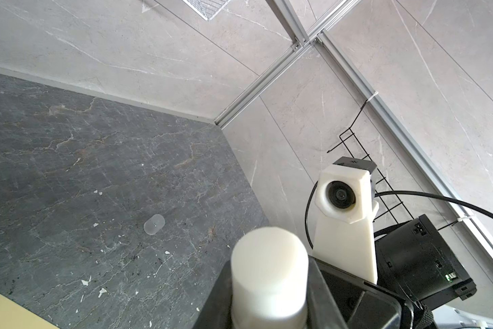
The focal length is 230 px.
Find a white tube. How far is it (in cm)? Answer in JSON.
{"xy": [269, 264], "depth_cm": 6.5}
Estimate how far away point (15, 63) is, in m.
0.381
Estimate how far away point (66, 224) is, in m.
0.313
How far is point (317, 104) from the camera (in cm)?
76.0
